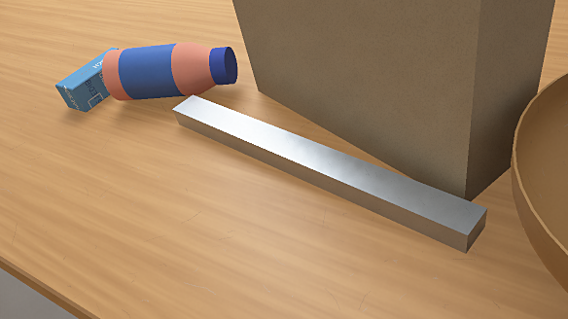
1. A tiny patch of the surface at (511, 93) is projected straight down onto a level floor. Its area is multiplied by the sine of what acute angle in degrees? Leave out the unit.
0
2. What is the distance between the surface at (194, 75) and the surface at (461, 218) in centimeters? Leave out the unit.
24.6
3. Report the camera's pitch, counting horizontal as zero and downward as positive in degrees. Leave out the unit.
39
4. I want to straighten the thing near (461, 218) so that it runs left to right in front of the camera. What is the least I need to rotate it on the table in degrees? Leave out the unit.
42
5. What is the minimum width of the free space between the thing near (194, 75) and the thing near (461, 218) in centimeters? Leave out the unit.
1.0
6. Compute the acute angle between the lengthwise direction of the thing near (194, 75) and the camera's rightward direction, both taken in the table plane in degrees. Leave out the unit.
10
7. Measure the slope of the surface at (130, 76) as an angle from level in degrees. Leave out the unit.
65
